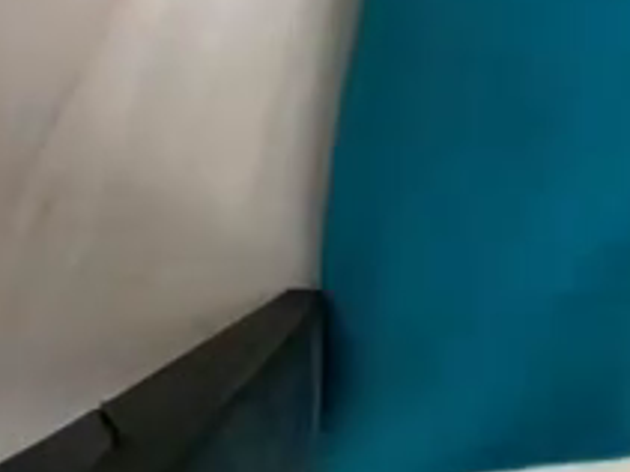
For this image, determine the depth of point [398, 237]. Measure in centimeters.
Roughly 11.3 centimeters from the viewpoint.
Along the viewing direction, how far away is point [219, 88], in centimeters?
Somewhere near 9.7 centimeters.
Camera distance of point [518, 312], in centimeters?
12.3 centimeters.
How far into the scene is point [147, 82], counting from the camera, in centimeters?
That's 9.3 centimeters.
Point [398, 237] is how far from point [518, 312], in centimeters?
approx 2.2 centimeters
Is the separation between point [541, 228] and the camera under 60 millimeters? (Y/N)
N
